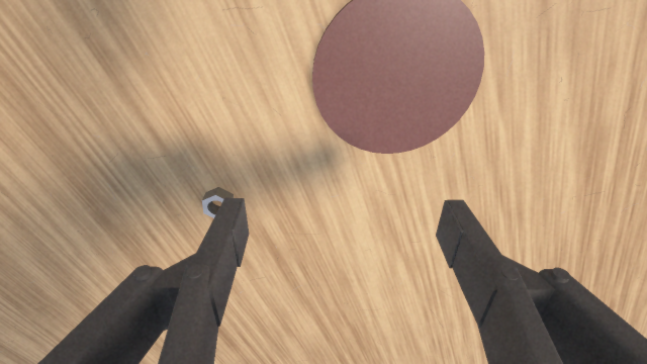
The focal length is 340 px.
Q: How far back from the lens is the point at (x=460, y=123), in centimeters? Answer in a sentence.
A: From where the picture was taken, the point at (x=460, y=123) is about 21.4 cm away.
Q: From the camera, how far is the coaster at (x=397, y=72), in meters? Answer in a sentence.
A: The range from the camera to the coaster at (x=397, y=72) is 0.191 m.
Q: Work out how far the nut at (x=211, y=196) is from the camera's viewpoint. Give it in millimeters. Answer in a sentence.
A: The camera is separated from the nut at (x=211, y=196) by 229 mm.
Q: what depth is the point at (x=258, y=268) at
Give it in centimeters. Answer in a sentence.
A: The distance from the camera to the point at (x=258, y=268) is 28.5 cm.
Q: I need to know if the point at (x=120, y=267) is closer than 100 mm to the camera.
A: nope
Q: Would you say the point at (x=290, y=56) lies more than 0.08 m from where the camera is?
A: yep
